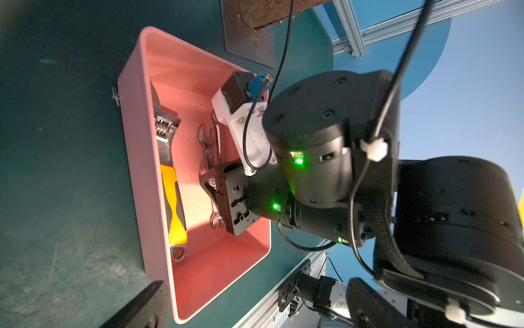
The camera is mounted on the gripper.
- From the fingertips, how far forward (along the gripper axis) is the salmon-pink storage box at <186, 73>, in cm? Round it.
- 16 centimetres ahead.
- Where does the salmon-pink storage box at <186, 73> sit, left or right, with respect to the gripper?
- My answer: left.
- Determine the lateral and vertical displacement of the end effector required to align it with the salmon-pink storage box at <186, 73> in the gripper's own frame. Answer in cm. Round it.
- Shift 8 centimetres left and 9 centimetres up.
